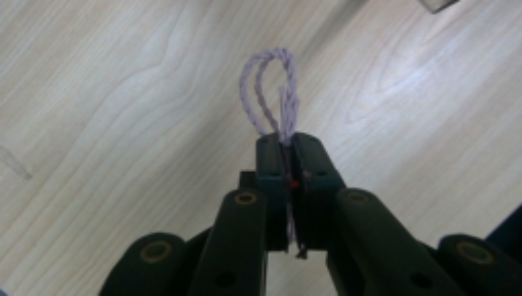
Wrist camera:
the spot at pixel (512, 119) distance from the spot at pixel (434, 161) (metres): 0.06
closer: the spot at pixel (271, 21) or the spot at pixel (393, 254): spot at pixel (393, 254)
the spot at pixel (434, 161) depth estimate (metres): 0.18
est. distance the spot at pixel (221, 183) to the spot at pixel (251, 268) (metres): 0.13
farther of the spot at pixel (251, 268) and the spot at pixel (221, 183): spot at pixel (221, 183)
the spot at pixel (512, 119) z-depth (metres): 0.17
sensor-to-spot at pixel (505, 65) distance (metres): 0.17
